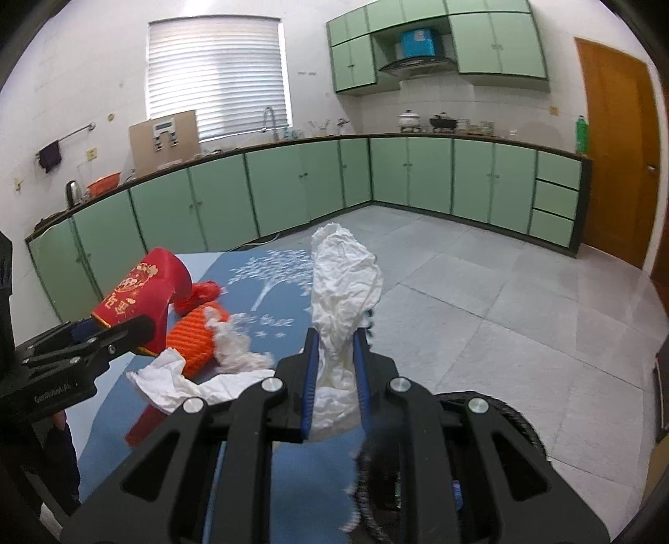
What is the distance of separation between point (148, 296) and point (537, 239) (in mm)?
2181

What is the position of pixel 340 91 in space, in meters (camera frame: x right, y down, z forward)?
(0.051, -2.093, 2.392)

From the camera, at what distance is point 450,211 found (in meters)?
2.039

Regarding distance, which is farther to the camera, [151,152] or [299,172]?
[299,172]

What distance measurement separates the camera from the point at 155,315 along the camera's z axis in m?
0.137

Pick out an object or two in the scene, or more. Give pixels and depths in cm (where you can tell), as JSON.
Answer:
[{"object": "blue tablecloth", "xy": [271, 268], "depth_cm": 47.9}, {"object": "black bin", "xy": [514, 423]}, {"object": "crumpled white tissue", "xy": [345, 285], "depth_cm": 11.6}, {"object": "ribbed orange foam net", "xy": [196, 339]}]

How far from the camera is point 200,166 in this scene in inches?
56.25

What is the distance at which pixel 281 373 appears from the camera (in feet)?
0.276

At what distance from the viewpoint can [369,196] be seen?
2623 mm

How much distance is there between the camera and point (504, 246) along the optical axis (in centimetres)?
155.0

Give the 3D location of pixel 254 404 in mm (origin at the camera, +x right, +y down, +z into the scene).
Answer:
(-24, 38, 65)

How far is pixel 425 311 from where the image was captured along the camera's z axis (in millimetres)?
1087

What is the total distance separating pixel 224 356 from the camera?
24.6 centimetres

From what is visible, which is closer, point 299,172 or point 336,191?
point 299,172

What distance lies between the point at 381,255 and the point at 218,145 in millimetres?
1611

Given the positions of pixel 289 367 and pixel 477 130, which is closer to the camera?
pixel 289 367

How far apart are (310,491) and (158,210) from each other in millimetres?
1734

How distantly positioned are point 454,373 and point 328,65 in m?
3.152
